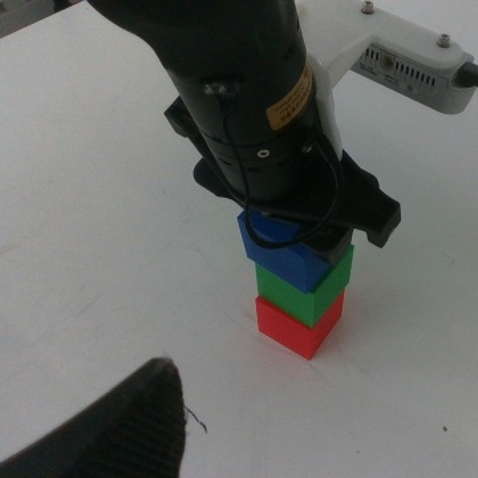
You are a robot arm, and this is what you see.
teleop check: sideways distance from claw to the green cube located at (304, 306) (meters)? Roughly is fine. Left 0.03 m
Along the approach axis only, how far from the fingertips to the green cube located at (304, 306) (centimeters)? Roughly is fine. 27 cm
